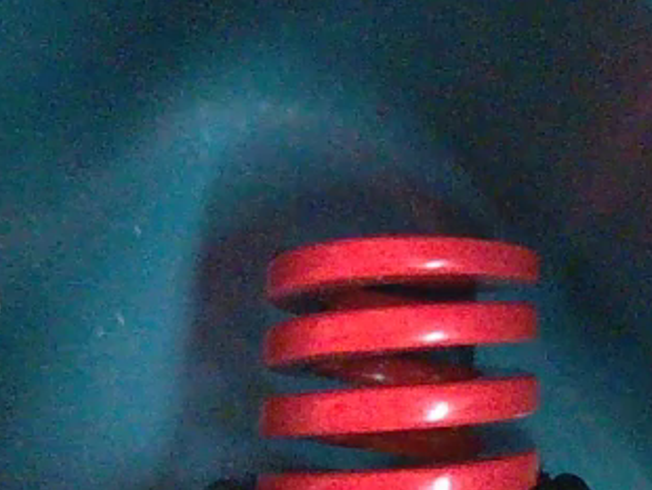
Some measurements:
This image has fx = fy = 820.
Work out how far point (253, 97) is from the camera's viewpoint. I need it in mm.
Point (253, 97) sits about 112 millimetres away.
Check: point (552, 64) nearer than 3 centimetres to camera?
nope
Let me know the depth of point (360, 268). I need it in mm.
About 78 millimetres.
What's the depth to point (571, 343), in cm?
It's 9.6 centimetres away.
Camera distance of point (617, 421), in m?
About 0.094 metres.
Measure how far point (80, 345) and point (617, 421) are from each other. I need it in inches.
Best guess: 2.7 inches.
